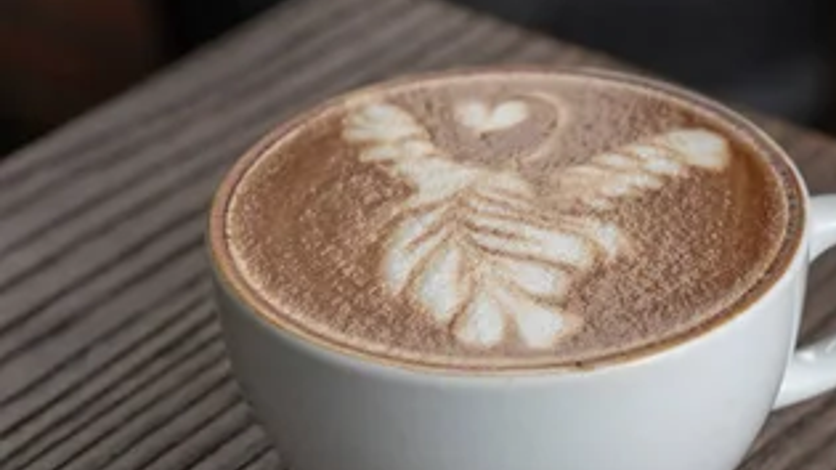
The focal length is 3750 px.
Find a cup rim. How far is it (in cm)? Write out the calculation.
Position in the image: (510, 370)
Opposite edges: (213, 258), (808, 227)
Size in the image = sqrt((808 - 213)^2 + (258 - 227)^2) = 596 px
Physical size: about 10.8 cm
Distance = focal length * physical size / size in the image = 3750 * 10.8 / 596 = 68.0 cm
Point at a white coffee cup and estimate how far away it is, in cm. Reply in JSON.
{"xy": [563, 423], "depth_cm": 65.7}
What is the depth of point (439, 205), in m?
0.698
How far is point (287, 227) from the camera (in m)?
0.698
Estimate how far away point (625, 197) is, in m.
0.703
